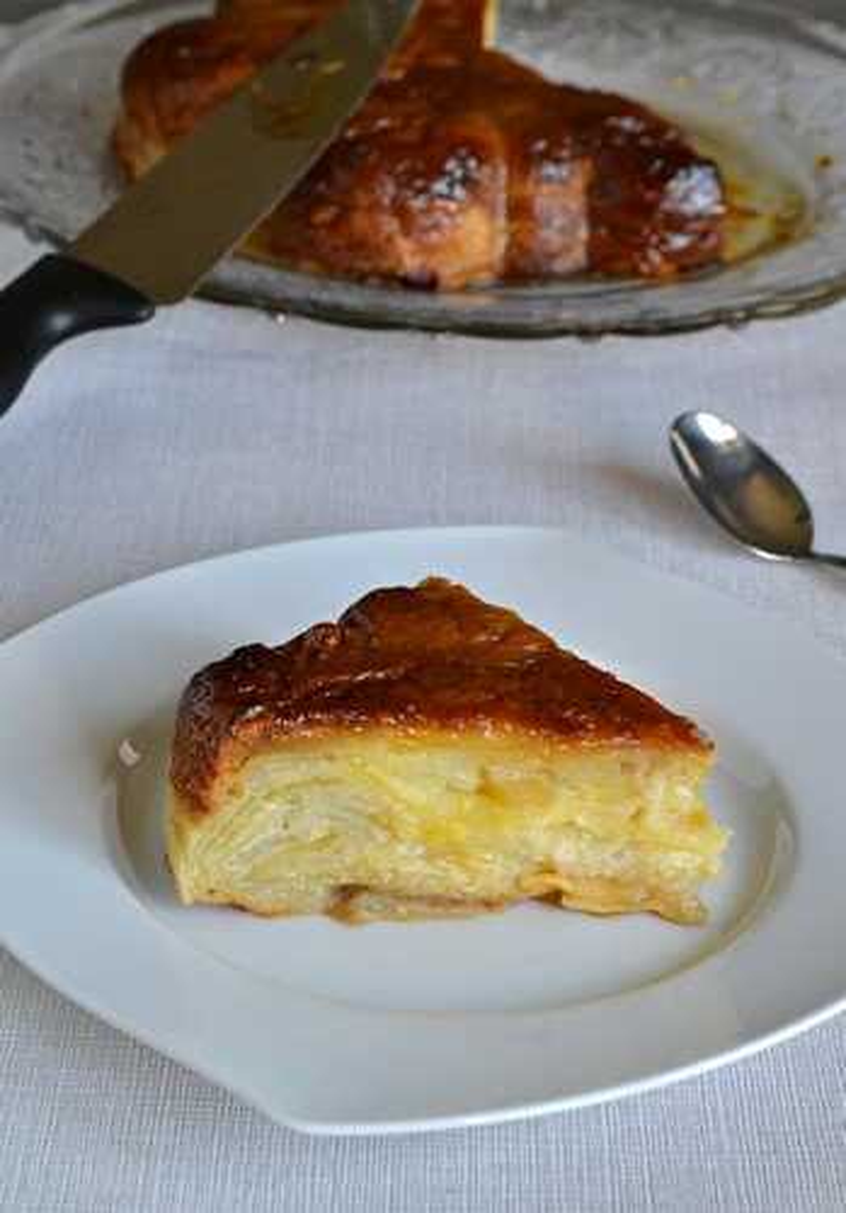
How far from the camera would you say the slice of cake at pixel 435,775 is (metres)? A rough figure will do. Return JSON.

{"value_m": 0.68}

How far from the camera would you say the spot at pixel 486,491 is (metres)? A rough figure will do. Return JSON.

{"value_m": 0.87}

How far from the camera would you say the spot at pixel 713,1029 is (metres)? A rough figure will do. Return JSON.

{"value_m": 0.63}

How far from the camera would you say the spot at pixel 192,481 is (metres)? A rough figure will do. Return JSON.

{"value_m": 0.87}

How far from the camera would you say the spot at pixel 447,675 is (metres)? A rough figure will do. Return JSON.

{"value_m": 0.68}

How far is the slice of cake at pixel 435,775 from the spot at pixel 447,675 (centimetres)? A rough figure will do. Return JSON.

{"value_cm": 2}

